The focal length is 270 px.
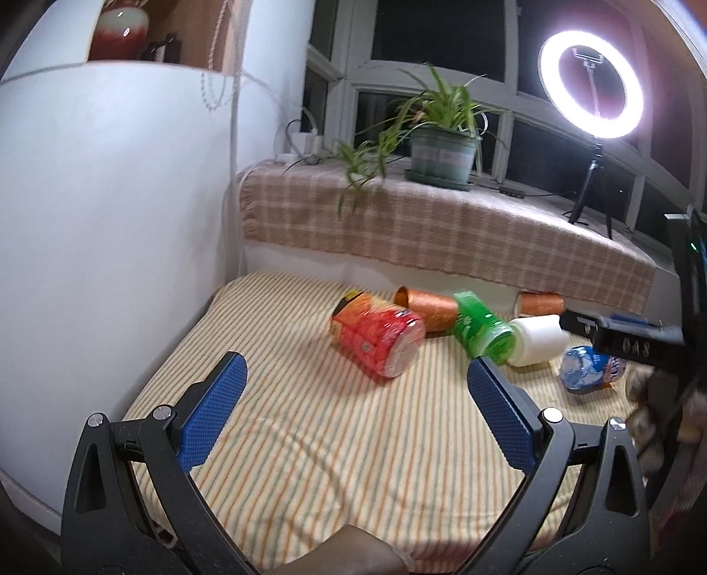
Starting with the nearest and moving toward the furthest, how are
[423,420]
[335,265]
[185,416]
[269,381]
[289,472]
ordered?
1. [185,416]
2. [289,472]
3. [423,420]
4. [269,381]
5. [335,265]

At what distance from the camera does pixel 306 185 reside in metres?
0.443

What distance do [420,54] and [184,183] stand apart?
1106 mm

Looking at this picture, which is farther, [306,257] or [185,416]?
[306,257]

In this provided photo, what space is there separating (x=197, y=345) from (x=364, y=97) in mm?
1157

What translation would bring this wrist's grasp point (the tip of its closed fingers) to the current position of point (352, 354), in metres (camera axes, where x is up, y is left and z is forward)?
(-0.065, 0.002, 0.225)

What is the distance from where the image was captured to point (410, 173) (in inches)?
19.97

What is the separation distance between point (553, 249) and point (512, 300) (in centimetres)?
12.8

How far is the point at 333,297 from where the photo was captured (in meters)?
0.474

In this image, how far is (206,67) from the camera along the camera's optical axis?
0.291 m

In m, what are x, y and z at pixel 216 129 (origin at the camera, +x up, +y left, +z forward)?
(0.264, 0.241, 0.381)

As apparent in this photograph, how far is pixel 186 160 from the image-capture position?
336mm

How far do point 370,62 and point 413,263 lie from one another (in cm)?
99.3

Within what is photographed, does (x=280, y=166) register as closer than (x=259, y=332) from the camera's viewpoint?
No

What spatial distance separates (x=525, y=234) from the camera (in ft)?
1.292

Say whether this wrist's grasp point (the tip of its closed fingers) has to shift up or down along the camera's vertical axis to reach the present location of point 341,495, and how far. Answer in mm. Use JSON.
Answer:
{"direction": "down", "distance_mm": 157}

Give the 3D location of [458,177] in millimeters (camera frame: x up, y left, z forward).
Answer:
(202, -207, 482)

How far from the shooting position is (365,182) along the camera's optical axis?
0.426m

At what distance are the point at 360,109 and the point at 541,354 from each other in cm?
115.4

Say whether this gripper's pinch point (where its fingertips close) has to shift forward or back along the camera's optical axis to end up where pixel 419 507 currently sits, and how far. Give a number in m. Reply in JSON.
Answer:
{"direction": "forward", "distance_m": 0.044}

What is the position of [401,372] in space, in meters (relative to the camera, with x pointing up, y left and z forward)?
(-0.116, -0.059, 0.325)

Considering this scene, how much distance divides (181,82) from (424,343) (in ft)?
1.776

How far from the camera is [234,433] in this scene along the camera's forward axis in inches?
8.98

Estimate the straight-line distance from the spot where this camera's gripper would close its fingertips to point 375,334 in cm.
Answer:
16.9

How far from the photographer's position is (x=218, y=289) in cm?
50.0

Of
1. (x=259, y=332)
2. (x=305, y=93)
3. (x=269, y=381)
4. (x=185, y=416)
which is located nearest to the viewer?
(x=185, y=416)

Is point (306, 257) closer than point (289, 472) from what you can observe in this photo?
No
